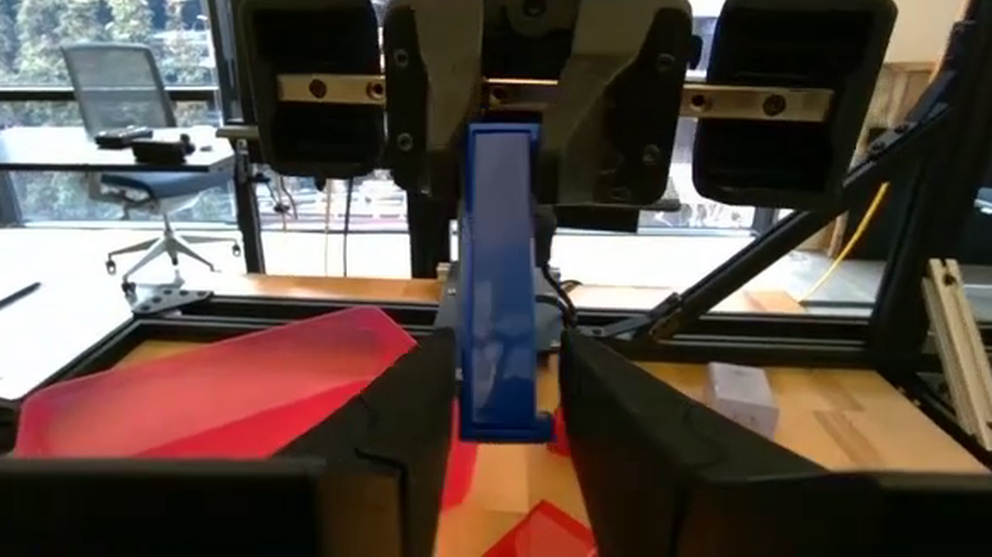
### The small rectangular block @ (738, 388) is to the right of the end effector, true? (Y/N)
Y

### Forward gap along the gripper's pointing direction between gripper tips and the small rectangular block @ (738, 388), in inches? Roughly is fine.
11

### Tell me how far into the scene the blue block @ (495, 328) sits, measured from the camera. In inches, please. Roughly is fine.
4

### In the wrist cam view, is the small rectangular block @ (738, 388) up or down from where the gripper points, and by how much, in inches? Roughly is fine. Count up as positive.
-7

